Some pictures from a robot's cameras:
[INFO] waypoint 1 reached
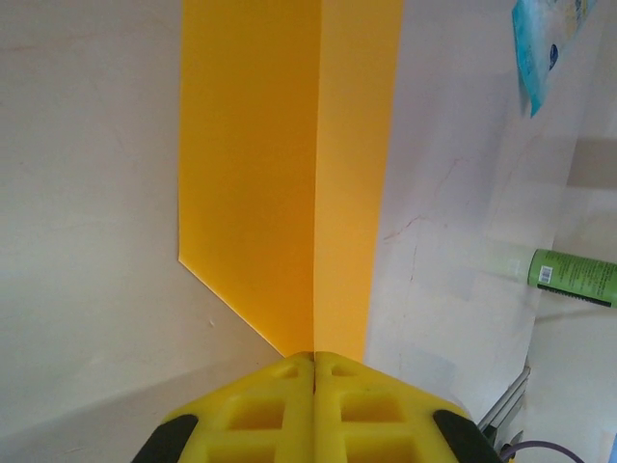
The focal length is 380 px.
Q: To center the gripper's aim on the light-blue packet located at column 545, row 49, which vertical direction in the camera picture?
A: Up
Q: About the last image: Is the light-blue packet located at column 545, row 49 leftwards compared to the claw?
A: Nope
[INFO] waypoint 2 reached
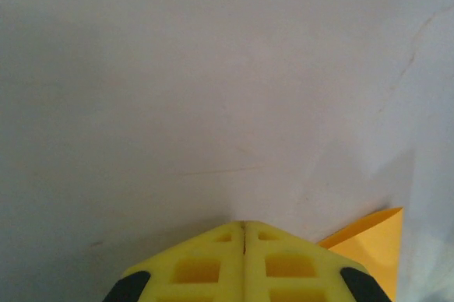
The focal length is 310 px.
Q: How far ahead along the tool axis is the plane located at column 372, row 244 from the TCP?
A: 3.0 cm
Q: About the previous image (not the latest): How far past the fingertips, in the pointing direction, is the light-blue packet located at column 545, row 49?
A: 25.7 cm
